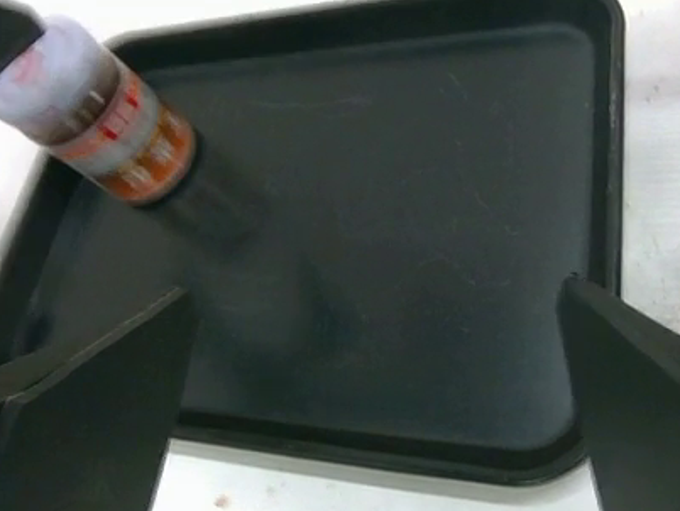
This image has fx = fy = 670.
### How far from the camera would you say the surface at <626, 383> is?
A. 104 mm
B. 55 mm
A

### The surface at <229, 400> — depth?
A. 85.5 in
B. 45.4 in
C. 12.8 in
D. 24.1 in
C

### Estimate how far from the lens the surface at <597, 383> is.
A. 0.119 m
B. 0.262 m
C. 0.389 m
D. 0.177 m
A

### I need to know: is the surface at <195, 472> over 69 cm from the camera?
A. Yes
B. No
B

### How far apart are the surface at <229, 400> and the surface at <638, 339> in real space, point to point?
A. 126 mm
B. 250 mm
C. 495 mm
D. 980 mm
B

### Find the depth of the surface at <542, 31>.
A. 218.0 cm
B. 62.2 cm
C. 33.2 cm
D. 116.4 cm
C

